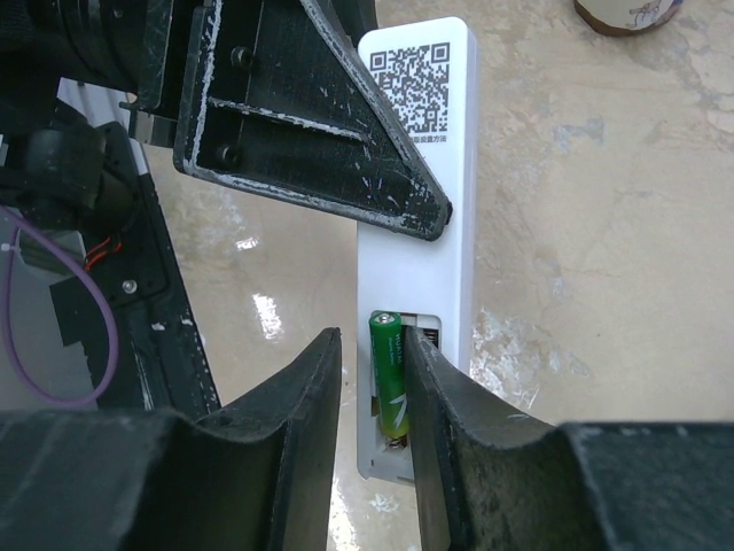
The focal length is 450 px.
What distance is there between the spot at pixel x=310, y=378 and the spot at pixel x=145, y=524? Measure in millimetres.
~66 mm

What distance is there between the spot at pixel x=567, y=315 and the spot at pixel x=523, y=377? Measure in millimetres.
~74 mm

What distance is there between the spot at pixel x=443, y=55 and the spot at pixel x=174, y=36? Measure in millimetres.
~81 mm

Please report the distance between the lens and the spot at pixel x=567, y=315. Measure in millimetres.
The spot at pixel x=567, y=315 sits about 432 mm away.

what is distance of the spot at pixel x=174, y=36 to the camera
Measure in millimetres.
I'd say 135 mm.

